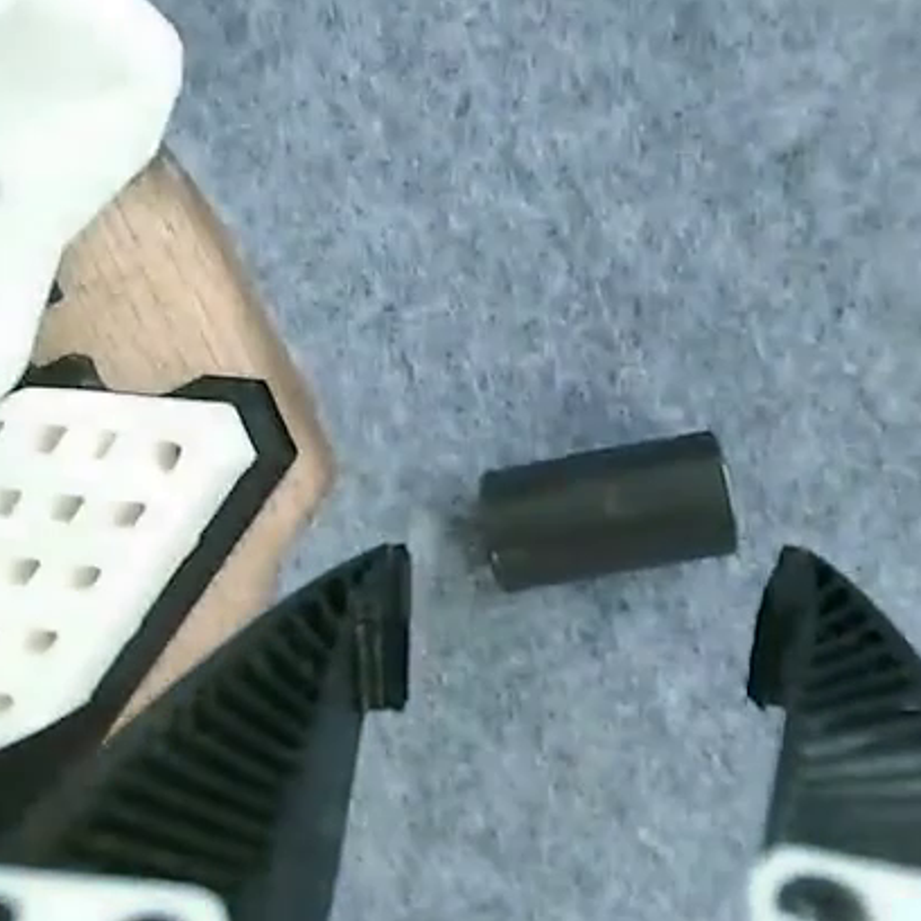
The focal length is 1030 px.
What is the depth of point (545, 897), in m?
0.150
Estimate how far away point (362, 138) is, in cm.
15.6
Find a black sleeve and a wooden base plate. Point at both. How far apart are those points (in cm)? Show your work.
Black sleeve: pixel (610, 506), depth ≈ 13.8 cm
Wooden base plate: pixel (195, 335), depth ≈ 16.1 cm
Offset in the image plane ≈ 6.7 cm
Depth offset = 16.1 − 13.8 = 2.3 cm
Total distance = √(offset in the image plane² + depth offset²) = √(6.7² + 2.3²) = 7.1 cm
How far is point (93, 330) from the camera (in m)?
0.162
